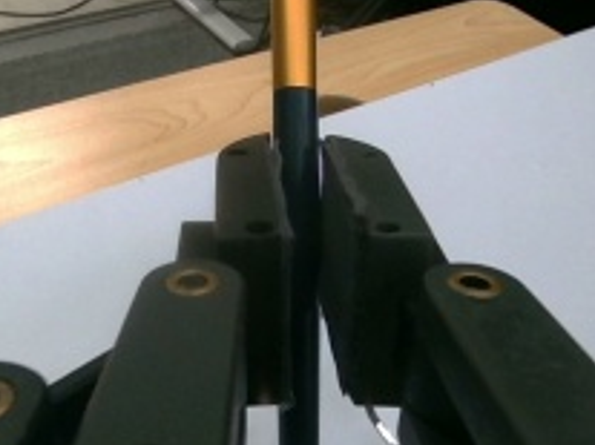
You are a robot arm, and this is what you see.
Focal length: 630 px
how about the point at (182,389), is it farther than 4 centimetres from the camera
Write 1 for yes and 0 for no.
1

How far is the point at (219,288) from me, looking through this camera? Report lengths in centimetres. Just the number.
7.7

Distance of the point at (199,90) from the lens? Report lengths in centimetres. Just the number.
39.0

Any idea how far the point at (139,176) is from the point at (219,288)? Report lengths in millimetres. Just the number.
228

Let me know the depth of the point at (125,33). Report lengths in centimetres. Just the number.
163.4

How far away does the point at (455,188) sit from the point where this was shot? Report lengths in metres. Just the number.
0.329

